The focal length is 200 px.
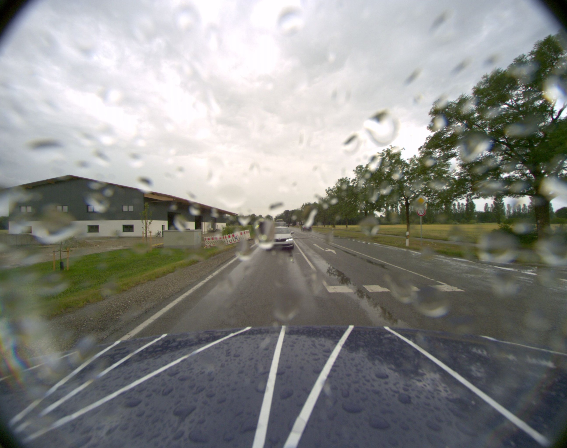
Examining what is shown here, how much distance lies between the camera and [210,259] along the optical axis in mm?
10846

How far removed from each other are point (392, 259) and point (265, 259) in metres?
6.01

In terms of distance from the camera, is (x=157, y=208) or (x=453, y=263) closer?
(x=453, y=263)

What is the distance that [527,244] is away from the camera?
13.3 metres

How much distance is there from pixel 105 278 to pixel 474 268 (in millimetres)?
15108

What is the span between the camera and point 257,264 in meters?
8.56

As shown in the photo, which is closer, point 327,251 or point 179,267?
point 179,267

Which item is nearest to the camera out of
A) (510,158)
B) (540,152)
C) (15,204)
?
(540,152)

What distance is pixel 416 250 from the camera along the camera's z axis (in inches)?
466

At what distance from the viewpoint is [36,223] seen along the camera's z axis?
33860mm

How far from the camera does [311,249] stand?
12740 mm

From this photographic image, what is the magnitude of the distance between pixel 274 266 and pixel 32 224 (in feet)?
163

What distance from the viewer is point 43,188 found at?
111ft

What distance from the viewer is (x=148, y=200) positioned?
117 feet

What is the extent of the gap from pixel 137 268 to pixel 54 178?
38.5 m

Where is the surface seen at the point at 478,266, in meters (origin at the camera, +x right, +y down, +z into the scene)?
(7.63, 1.59, 7.83)

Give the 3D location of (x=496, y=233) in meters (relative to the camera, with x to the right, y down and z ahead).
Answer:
(16.01, 0.57, 15.07)

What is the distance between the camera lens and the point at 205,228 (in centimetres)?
6283

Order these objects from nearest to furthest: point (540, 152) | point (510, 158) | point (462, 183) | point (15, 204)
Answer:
1. point (540, 152)
2. point (510, 158)
3. point (462, 183)
4. point (15, 204)

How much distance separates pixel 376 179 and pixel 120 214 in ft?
139

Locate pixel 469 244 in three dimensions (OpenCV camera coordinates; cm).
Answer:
(1437, 145, 1547)

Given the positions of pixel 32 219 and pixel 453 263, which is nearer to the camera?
pixel 453 263

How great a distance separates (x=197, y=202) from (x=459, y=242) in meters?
44.8
